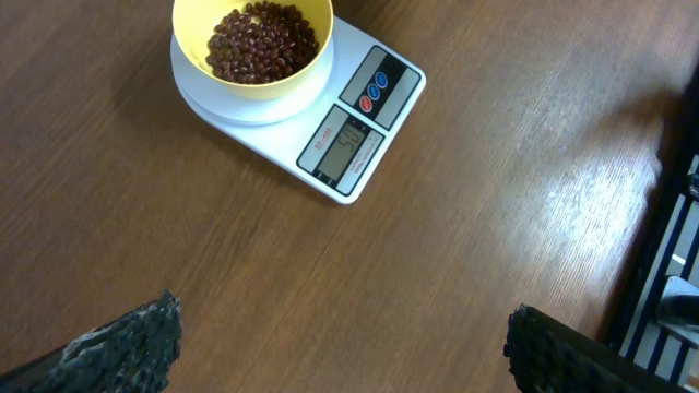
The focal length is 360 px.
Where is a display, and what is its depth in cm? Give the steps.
Position in the image: (351, 138)
Endpoints: (326, 175), (356, 129)
Span in the image = √((356 - 326)² + (175 - 129)²) = 55 px
Physical span ≈ 5.0 cm
Depth = focal length × physical span / span in the image = 360 × 5.0 / 55 = 32.7 cm
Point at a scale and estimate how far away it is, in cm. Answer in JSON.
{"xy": [321, 130], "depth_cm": 31.8}
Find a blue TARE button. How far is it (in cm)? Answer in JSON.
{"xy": [382, 81], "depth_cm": 33.4}
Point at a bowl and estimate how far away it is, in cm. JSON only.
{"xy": [190, 18], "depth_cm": 27.5}
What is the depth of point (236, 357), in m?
0.295
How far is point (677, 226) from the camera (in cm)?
33.5
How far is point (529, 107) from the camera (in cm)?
36.2
